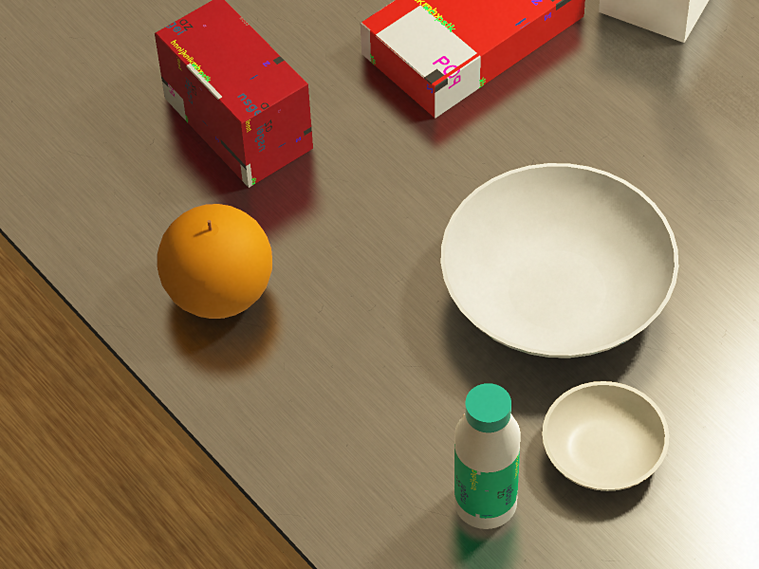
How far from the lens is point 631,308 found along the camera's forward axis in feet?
5.466

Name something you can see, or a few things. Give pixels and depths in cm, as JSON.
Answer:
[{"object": "bottle", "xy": [487, 458], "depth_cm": 150.2}, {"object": "box", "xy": [234, 91], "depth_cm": 170.8}]

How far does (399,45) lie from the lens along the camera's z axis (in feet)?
5.852

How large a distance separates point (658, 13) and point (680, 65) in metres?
0.045

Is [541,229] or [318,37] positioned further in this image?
[318,37]

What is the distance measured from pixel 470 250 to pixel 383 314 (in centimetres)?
8.0

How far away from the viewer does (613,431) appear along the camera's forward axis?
5.301 ft

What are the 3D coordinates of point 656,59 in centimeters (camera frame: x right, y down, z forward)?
(22.1, -18.0, 182.0)

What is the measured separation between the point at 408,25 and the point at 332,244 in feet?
0.648

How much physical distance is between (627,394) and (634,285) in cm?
10.0

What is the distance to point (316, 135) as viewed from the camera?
1783 millimetres

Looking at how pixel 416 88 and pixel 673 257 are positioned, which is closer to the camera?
pixel 673 257

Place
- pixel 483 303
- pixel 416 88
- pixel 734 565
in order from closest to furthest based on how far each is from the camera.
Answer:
pixel 734 565 → pixel 483 303 → pixel 416 88

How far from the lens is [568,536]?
157.3 cm

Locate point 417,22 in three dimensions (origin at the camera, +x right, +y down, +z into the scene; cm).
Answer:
(3.0, -20.7, 179.7)

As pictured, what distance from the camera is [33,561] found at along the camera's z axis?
2.625 metres

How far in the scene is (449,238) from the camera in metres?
1.668

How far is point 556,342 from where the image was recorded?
1.657 metres
